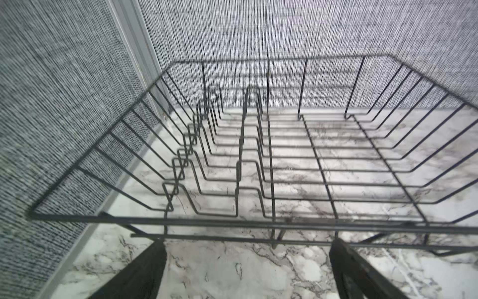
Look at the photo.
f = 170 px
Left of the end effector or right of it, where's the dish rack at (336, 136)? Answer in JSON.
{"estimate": "right"}
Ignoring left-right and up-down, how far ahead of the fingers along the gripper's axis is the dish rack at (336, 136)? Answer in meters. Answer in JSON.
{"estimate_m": 0.268}
